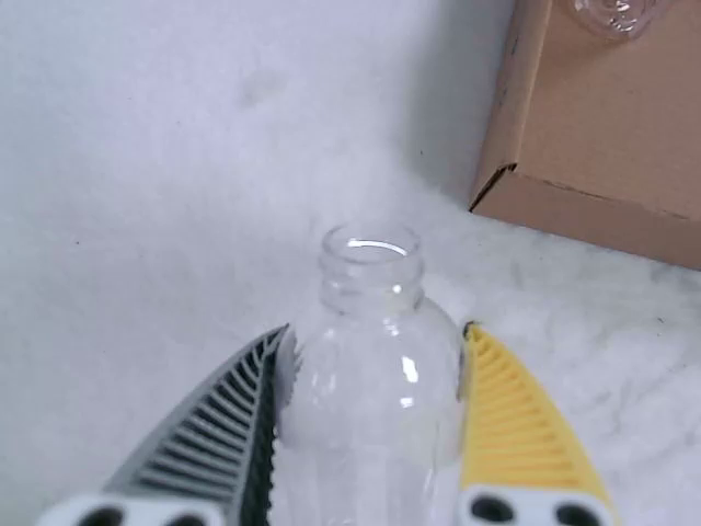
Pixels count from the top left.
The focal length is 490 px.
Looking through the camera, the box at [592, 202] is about 6.4 inches away.
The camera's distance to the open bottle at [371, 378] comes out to 4.1 inches.
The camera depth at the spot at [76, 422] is 7.6 inches.
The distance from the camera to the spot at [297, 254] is 8.0 inches.
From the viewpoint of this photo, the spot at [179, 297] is 7.9 inches away.
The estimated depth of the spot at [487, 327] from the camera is 7.7 inches.
